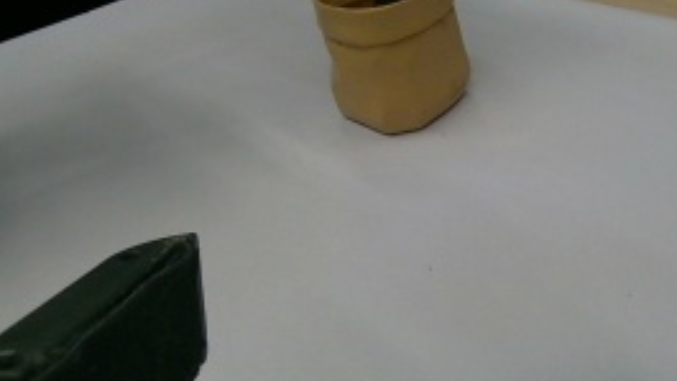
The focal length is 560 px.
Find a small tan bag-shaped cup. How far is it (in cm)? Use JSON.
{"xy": [402, 70], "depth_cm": 30.0}
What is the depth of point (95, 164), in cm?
35.0
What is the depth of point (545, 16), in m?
0.419
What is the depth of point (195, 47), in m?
0.466
